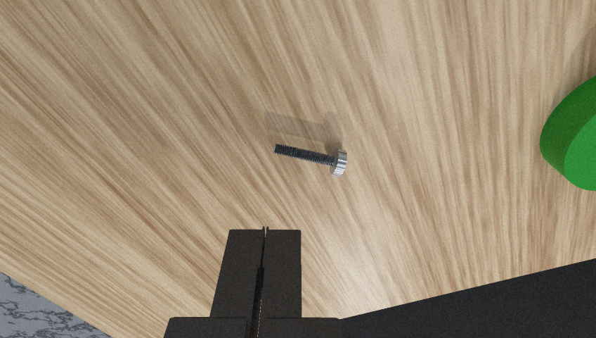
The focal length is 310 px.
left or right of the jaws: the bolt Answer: right
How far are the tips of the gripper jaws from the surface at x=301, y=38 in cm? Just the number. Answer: 8.9
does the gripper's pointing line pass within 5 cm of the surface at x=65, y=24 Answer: No
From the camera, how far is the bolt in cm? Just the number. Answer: 16.3
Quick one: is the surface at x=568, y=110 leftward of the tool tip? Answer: No
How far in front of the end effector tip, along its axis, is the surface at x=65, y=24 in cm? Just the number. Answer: 5.8
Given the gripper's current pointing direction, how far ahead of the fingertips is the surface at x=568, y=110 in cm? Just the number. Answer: 5.4
